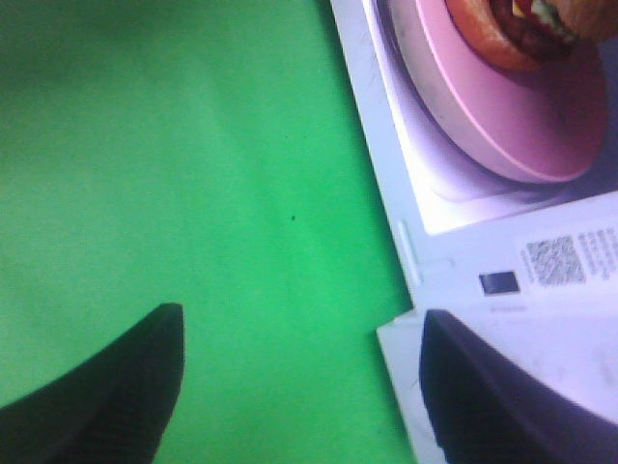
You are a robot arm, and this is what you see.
Input: fingers to the plate at (x=501, y=126) how far
Report lengths in m.
Output: 0.242 metres
Input: What direction, left or right, puts the gripper in line with the burger at (x=511, y=24)?
Output: Right
Input: Going 0.5 metres along the direction the fingers point: short of the burger at (x=511, y=24) still?
Output: No
